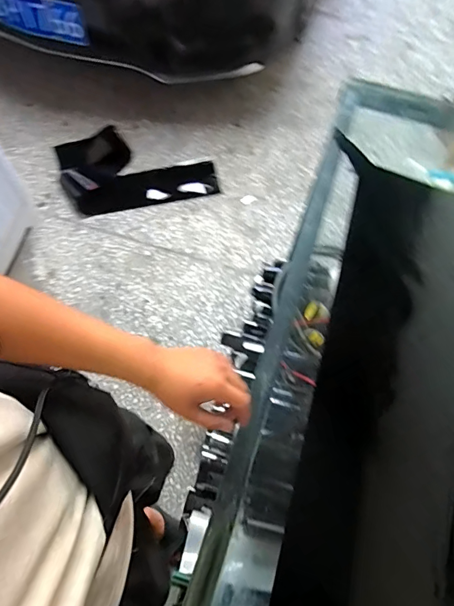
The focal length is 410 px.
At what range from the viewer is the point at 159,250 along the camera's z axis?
1.58m

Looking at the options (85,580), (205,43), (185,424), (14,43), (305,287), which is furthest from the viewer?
(14,43)

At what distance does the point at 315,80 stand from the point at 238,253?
90.8 centimetres

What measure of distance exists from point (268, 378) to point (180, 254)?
108.8cm

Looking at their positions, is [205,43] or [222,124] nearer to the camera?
[205,43]

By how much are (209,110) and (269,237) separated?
2.236 ft

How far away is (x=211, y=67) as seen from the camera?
1619 mm

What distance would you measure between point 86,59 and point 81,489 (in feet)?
5.55

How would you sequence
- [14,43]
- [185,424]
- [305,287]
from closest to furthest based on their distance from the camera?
[305,287] → [185,424] → [14,43]

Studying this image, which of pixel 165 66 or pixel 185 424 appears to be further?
pixel 165 66

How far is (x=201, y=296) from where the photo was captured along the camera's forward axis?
4.979ft

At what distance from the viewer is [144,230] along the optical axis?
1.61m

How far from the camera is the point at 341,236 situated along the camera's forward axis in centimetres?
63.9

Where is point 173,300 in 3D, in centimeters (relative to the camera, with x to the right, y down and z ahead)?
(-20.0, -0.9, 151.1)

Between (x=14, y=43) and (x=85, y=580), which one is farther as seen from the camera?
(x=14, y=43)

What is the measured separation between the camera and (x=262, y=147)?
1.74 metres

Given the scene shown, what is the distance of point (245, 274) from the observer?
154.8cm

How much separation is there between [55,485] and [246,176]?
1493 mm

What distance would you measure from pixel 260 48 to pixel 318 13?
0.57 metres

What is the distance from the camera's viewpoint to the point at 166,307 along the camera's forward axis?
4.927ft

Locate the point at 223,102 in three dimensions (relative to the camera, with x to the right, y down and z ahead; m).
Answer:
(-0.015, -0.882, 1.798)

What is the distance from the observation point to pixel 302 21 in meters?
1.92

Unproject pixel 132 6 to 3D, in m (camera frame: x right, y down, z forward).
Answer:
(-0.318, -0.999, 1.375)
